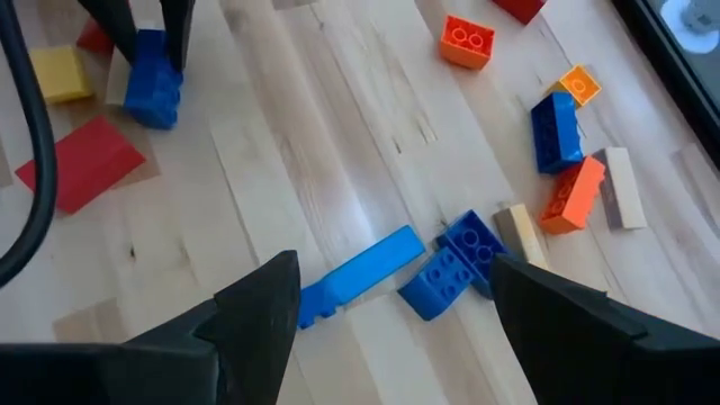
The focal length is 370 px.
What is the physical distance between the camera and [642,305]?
31.4cm

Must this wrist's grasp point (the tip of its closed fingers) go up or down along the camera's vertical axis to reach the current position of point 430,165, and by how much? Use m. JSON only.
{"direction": "up", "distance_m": 0.051}

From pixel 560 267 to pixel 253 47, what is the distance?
1.057 ft

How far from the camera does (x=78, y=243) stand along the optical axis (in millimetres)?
250

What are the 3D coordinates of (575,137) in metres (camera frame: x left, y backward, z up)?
(-0.177, -0.307, 0.056)

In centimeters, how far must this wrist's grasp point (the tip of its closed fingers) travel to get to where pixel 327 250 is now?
17.5

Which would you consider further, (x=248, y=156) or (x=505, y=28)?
(x=505, y=28)

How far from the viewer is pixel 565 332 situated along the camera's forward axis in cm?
7.2

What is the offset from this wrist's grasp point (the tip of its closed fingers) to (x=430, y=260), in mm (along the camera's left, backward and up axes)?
(-38, -164, -24)

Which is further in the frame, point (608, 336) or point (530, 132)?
point (530, 132)

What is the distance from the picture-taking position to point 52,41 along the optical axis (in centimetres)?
28.3

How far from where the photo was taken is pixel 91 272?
0.810ft

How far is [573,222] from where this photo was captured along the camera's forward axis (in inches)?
11.29

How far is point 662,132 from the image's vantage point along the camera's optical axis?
36.9 cm

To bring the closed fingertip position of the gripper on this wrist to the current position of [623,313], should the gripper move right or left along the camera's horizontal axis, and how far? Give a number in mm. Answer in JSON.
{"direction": "right", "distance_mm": 37}

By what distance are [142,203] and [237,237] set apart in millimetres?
73

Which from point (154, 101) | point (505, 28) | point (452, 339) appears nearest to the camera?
point (154, 101)

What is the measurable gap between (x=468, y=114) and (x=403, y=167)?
8.4 centimetres

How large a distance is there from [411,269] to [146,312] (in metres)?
0.190

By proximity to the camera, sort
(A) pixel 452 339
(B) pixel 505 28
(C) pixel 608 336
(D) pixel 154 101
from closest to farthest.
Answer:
(C) pixel 608 336
(D) pixel 154 101
(A) pixel 452 339
(B) pixel 505 28

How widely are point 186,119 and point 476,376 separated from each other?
0.298 m

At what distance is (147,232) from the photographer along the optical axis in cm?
26.0

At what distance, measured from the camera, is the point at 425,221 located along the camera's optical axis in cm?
29.9

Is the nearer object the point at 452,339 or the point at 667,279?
the point at 452,339

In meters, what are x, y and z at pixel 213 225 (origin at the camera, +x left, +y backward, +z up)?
(0.112, -0.269, -0.016)

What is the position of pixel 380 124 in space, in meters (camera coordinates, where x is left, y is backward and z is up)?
(-0.013, -0.315, 0.068)

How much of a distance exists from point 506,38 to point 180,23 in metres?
0.295
